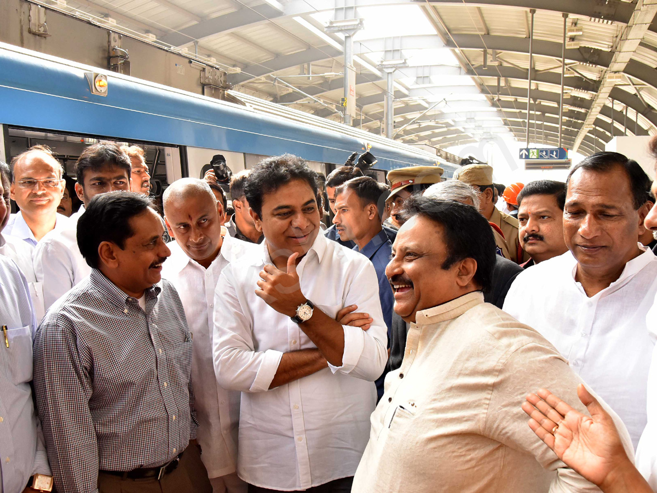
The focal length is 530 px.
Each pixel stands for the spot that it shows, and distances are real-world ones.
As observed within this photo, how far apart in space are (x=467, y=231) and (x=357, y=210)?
183cm

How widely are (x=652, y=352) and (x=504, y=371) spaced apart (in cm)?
77

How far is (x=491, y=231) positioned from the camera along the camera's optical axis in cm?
167

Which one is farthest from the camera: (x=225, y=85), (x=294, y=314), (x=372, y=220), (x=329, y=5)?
(x=329, y=5)

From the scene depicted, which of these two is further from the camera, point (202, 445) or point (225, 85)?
point (225, 85)

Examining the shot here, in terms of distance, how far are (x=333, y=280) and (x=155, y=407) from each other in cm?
80

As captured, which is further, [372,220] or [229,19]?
[229,19]

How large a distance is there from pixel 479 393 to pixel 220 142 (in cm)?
474

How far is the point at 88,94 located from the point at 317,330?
10.6 feet

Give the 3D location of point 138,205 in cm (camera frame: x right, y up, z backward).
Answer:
(-73, 16, -204)

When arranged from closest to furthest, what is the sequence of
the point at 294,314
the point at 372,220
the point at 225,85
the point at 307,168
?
the point at 294,314 < the point at 307,168 < the point at 372,220 < the point at 225,85

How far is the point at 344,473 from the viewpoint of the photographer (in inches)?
78.0

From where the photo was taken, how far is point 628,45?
30.5 ft

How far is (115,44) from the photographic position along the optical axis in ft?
16.0

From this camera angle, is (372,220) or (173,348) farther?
(372,220)

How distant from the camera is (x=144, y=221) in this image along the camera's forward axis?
204cm

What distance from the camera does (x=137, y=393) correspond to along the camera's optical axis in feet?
6.23

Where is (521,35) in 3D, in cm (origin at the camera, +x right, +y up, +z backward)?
(468, 512, -1291)

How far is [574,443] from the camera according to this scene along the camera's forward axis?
118cm

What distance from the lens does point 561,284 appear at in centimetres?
204

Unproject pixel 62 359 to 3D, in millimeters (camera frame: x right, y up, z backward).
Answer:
(-875, -372, -1752)

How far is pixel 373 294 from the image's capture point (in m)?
2.12

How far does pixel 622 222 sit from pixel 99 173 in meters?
2.61
